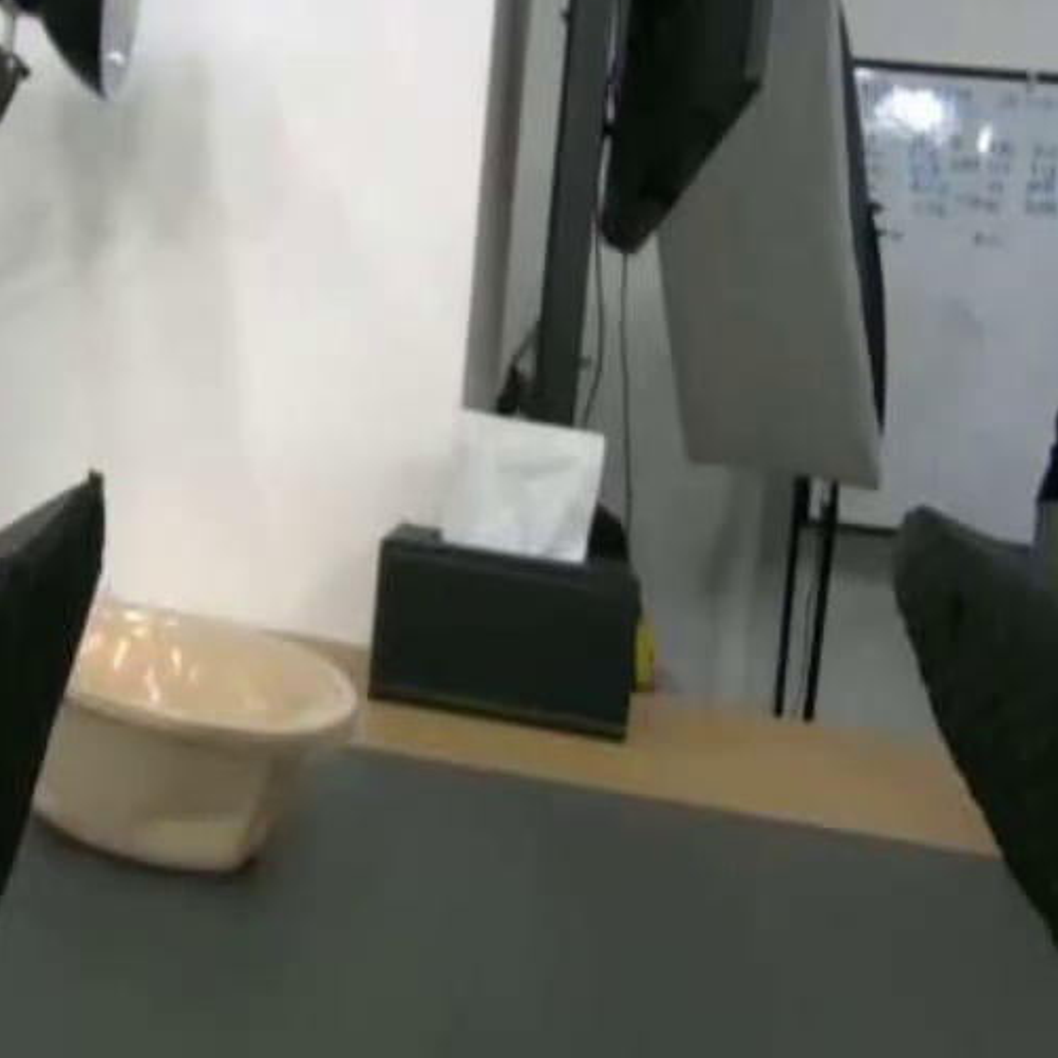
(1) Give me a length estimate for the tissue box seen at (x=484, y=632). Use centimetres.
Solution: Approximately 19.8 cm.
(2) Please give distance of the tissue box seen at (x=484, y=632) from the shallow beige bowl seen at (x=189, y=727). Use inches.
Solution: Approximately 14.9 in.
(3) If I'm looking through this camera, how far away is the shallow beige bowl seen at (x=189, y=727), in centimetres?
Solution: Approximately 43.5 cm.
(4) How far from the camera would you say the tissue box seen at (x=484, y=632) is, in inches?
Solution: Approximately 30.8 in.
